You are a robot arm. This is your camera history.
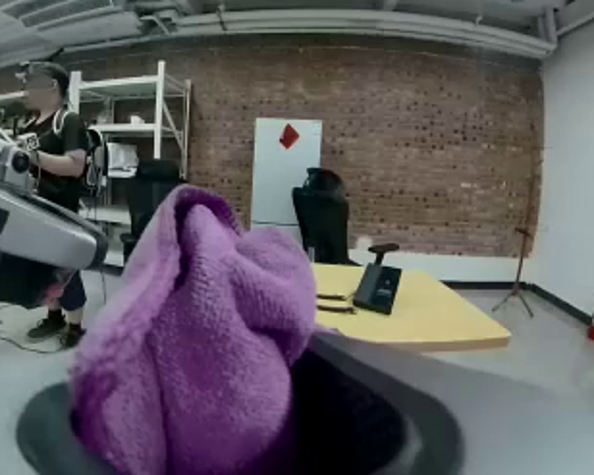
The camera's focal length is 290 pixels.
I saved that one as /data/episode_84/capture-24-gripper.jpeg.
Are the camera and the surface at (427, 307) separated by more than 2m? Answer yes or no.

No

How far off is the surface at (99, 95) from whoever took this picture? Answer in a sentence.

The camera is 2.41m from the surface at (99, 95).

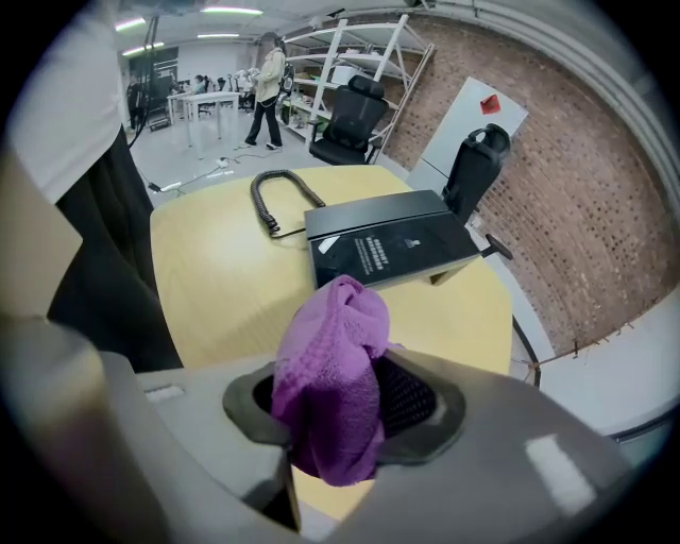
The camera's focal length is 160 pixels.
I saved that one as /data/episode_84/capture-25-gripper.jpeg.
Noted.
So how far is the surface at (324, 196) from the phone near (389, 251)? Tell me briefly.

Just about 0.18m.

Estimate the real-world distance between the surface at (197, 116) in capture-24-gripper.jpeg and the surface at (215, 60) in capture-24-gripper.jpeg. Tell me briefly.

0.60m

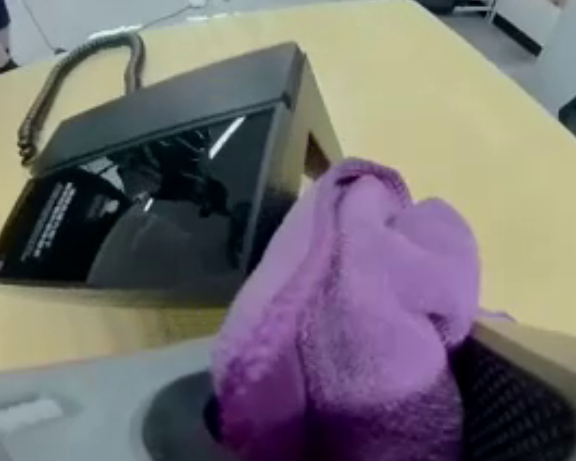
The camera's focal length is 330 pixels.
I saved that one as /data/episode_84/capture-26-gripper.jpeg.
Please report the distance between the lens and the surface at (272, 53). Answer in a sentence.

The camera is 0.14m from the surface at (272, 53).

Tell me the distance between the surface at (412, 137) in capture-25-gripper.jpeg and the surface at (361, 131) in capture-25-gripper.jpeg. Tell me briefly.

Roughly 0.82m in a straight line.

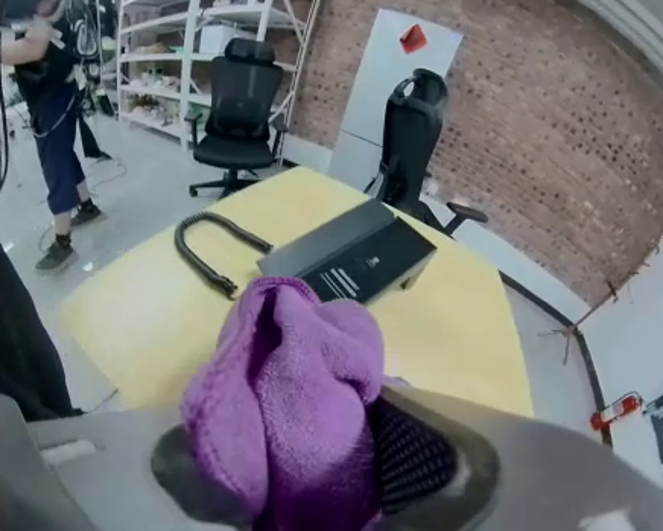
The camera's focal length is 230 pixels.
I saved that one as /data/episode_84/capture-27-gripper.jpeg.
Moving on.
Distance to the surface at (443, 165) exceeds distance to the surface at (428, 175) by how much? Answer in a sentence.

Depth difference is 0.38m.

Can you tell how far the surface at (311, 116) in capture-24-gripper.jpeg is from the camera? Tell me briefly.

2.59m.

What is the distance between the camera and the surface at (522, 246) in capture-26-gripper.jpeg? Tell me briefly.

0.19m or so.

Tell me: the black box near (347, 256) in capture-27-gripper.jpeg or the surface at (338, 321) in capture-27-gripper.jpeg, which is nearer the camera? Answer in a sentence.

I'd say the surface at (338, 321) in capture-27-gripper.jpeg.

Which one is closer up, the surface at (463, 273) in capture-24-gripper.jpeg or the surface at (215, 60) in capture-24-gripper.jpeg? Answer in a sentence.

The surface at (215, 60) in capture-24-gripper.jpeg is nearer the lens.

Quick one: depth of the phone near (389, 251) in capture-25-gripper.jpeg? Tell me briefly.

About 0.16m from the camera.

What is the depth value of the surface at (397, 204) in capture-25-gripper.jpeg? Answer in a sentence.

I'd estimate 0.18m.

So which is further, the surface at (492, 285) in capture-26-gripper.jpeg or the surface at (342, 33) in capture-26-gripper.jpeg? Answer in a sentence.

The more distant is the surface at (342, 33) in capture-26-gripper.jpeg.

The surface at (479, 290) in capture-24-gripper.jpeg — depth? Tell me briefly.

Close to 2.84m.

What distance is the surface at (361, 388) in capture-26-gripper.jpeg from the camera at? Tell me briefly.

Close to 0.07m.

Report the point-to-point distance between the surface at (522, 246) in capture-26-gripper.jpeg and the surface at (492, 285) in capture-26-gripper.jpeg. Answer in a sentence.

I get 0.04m.

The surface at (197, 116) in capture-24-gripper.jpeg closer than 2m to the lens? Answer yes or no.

No

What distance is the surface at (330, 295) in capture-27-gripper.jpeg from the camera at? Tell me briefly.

0.23m.

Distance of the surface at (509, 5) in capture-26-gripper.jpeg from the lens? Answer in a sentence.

It's 1.44m away.

